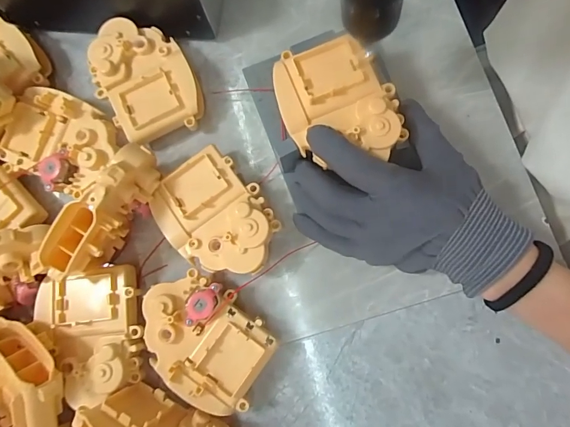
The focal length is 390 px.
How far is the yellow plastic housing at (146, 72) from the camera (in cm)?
31.6
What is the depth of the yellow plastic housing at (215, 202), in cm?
29.3
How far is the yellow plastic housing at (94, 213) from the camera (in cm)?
27.2
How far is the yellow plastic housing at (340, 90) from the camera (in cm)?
26.2
